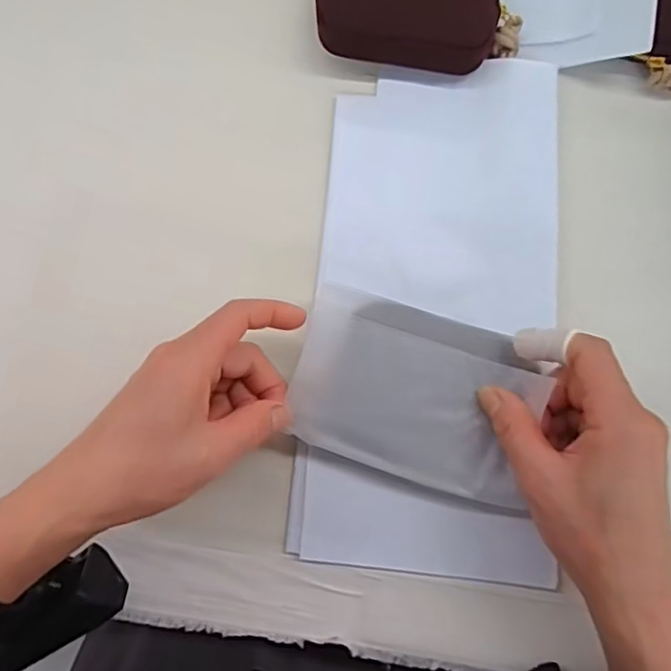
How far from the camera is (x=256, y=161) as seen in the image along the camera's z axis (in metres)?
0.414

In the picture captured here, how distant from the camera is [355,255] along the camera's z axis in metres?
0.336

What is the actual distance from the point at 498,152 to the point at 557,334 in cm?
12.8

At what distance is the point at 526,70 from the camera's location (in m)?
0.348

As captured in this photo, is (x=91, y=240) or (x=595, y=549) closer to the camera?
(x=595, y=549)

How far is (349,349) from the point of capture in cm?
31.0

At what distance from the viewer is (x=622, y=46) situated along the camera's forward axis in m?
0.330

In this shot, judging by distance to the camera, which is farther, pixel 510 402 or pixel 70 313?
pixel 70 313

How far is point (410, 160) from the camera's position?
0.341 m

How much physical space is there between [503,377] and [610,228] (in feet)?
0.437

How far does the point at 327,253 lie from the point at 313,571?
0.184 metres

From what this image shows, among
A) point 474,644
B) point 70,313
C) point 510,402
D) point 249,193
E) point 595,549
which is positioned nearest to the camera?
point 595,549

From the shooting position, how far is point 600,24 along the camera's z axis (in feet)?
1.108

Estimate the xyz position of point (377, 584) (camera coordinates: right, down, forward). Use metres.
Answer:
(0.024, 0.139, 0.328)

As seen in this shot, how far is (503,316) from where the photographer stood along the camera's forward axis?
12.68 inches

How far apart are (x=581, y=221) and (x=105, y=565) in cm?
34.3

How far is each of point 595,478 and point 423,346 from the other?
105 millimetres

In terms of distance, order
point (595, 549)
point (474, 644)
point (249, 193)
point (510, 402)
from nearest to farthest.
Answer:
point (595, 549)
point (510, 402)
point (474, 644)
point (249, 193)

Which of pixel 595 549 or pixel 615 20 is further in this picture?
pixel 615 20

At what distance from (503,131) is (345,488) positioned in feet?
0.784

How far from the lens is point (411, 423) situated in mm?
309

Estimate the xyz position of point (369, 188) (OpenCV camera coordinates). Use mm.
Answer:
(21, -92, 340)

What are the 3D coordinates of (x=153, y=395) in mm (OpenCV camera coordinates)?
(-82, 26, 254)
